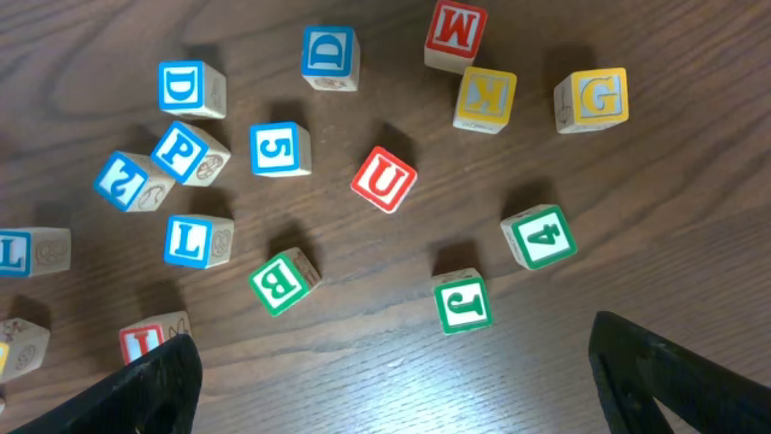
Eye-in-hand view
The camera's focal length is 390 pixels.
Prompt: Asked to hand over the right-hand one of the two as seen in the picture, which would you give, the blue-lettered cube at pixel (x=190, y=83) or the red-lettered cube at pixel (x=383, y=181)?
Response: the red-lettered cube

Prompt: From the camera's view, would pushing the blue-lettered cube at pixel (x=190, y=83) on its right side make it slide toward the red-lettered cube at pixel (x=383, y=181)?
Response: no

